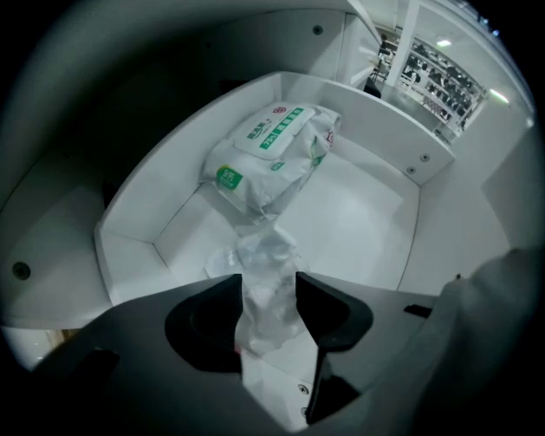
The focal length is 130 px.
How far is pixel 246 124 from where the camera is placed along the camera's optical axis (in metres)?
0.14

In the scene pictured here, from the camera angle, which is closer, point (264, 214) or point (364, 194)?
point (264, 214)

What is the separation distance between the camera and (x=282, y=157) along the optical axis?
11.4 cm

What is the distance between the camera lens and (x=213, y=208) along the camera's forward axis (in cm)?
15.2

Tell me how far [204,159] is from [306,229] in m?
0.15

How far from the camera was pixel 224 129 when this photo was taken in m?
0.14

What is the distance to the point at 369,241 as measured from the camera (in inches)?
5.08

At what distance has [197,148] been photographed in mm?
127

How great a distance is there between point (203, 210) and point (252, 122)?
4.93 inches

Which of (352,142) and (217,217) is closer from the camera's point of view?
(217,217)

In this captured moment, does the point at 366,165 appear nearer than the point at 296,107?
No

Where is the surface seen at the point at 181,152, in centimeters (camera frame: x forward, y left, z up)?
(11.4, 9.8, 7.1)

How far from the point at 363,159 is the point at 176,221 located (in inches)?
10.98

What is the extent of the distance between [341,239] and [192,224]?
0.18 meters

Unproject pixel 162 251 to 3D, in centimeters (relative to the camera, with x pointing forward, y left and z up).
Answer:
(13.8, 14.4, -4.5)

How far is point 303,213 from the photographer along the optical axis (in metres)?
0.14

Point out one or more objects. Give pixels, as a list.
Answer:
- crumpled clear wrapper (269, 259)
- white drawer (375, 107)

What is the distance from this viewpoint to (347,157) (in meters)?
0.16
